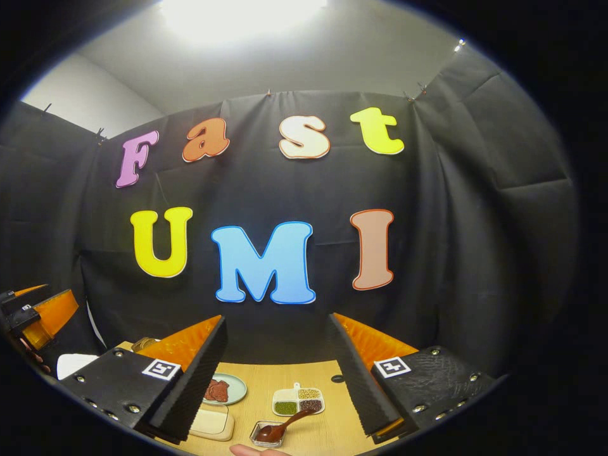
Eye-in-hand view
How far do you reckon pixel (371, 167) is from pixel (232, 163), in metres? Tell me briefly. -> roughly 0.507 meters
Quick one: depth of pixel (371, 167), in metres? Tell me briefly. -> 0.683 meters from the camera.
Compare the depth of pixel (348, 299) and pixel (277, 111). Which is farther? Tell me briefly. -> It's pixel (277, 111).
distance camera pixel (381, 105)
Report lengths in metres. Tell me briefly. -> 0.743 meters.
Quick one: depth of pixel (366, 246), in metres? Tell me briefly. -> Estimated at 0.640 meters.
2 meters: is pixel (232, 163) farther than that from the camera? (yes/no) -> no
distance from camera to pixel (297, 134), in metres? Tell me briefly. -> Roughly 0.701 meters from the viewpoint.
